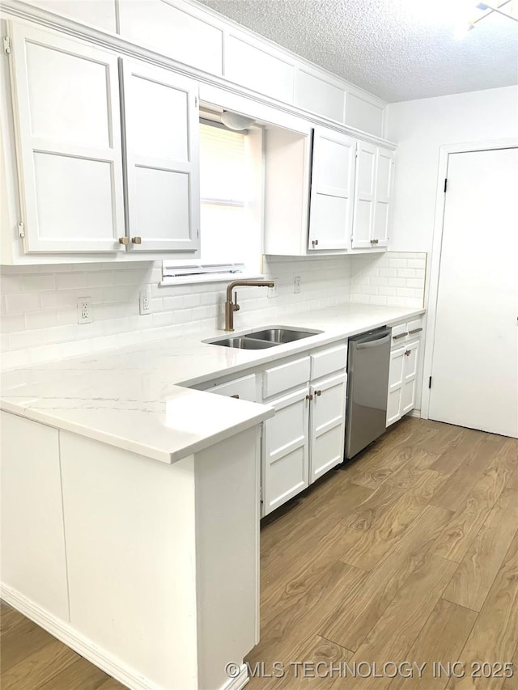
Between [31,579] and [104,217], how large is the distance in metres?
1.46

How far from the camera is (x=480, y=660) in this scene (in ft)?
6.18

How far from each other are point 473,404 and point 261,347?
2.09 meters

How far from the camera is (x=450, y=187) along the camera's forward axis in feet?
13.3

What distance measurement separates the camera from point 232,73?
266 cm

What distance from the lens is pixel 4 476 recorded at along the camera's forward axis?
2002 millimetres

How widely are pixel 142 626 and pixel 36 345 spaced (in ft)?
3.99

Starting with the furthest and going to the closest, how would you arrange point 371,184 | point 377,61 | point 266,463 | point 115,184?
1. point 371,184
2. point 377,61
3. point 266,463
4. point 115,184

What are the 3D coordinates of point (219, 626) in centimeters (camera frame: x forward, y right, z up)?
(164, -13, -90)

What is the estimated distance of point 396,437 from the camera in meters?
4.04

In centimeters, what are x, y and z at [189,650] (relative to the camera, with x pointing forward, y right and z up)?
(156, -21, -93)

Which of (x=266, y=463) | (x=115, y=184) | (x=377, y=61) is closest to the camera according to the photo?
(x=115, y=184)

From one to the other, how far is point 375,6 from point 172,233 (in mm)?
1455

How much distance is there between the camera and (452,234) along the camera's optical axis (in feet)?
13.5

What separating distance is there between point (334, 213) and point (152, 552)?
2.65 meters

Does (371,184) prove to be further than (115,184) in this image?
Yes

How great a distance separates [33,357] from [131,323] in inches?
21.9

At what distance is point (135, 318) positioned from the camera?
8.72ft

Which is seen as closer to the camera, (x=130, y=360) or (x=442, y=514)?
(x=130, y=360)

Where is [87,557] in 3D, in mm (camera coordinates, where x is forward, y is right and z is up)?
(1773, -594, -735)

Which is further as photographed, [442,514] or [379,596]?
[442,514]

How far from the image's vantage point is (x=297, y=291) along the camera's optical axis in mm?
3906

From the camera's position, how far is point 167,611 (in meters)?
1.59
